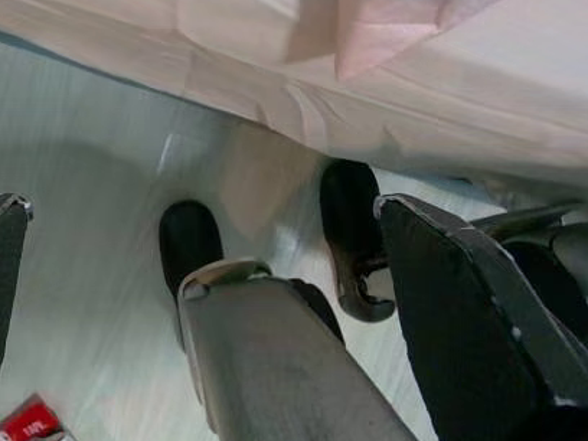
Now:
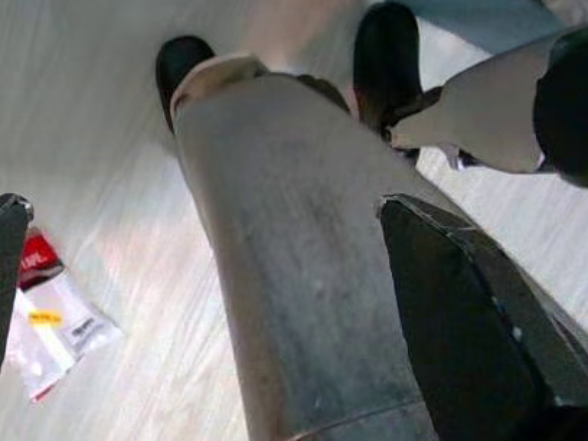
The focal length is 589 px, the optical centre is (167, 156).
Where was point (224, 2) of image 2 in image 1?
[194, 174]
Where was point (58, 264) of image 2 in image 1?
[60, 430]
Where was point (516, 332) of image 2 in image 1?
on the gripper
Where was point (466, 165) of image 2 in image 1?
hidden
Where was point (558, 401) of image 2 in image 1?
on the gripper
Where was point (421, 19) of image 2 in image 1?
[382, 170]
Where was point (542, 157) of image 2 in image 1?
hidden
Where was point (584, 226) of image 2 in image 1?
hidden
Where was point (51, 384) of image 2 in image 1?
out of view
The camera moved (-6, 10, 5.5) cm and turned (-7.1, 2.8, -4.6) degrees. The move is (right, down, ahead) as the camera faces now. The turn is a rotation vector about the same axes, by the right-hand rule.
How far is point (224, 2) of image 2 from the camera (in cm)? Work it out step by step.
In image 1: (194, 174)
Lens distortion: small
Without the rotation = (194, 174) rotated by (7.1, -2.8, 4.6) degrees = (167, 102)
Shift in y = 102 - 2 = 100 px
Pixels from centre = 102 - 156 = -54 px
Depth = (focal length · move down - pixels from centre · move ahead) / shift = (589 · 10 - (-54) · 5.5) / 100 = (5890 - (-297)) / 100 = 6187 / 100 = 61.9 cm
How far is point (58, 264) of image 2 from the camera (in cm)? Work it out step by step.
In image 1: (60, 430)
Lens distortion: small
Without the rotation = (60, 430) rotated by (7.1, -2.8, 4.6) degrees = (18, 338)
Shift in y = 338 - 264 = 74 px
Pixels from centre = 338 - 156 = 182 px
Depth = (focal length · move down - pixels from centre · move ahead) / shift = (589 · 10 - 182 · 5.5) / 74 = (5890 - 1001) / 74 = 4889 / 74 = 66.1 cm
